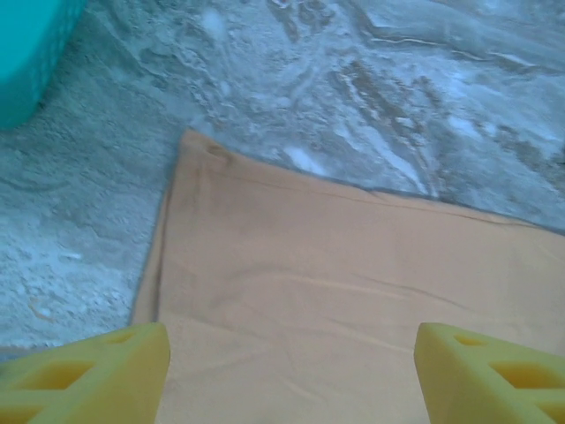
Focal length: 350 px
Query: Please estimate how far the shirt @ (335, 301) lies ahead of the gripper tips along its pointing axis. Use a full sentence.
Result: The gripper's remaining advance to be level with the shirt @ (335, 301) is 108 mm.
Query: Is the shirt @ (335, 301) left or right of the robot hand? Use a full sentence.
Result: With respect to the fingers, the shirt @ (335, 301) is located on the right.
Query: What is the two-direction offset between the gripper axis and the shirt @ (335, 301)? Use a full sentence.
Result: Aligning the claw with the shirt @ (335, 301) in the gripper's frame takes 29 mm right and 76 mm down.
